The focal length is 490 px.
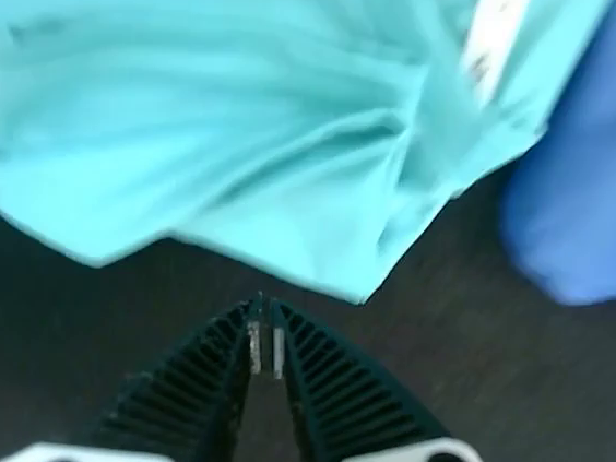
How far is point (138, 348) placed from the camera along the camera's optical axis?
0.717 feet

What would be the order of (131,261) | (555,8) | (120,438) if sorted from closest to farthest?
(120,438), (555,8), (131,261)

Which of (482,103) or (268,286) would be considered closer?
(482,103)

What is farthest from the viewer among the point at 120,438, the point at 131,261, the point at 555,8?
the point at 131,261

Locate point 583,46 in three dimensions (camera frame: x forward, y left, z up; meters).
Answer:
(0.144, -0.078, 0.052)

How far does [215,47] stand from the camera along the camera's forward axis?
14.4 cm

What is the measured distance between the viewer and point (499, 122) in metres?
0.150

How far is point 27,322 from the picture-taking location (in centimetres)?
21.3

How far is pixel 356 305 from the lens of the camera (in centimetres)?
20.5

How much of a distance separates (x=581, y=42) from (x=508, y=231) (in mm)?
61

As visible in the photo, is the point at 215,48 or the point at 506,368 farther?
the point at 506,368

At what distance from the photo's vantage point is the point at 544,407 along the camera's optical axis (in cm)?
23.4

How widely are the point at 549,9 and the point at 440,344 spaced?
0.133 meters

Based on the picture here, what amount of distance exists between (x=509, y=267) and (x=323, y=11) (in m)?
0.118

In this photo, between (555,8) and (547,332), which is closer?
(555,8)

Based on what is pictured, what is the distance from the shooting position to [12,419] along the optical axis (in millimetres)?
245

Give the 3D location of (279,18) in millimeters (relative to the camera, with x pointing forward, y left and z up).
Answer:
(144, 8, 62)

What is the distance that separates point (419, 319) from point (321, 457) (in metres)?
0.135

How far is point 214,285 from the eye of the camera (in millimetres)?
201

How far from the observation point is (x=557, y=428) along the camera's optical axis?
24.0 cm

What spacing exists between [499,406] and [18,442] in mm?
243

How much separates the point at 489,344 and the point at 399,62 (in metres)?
0.129

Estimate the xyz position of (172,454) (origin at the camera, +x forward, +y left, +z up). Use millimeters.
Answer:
(79, 22, -36)
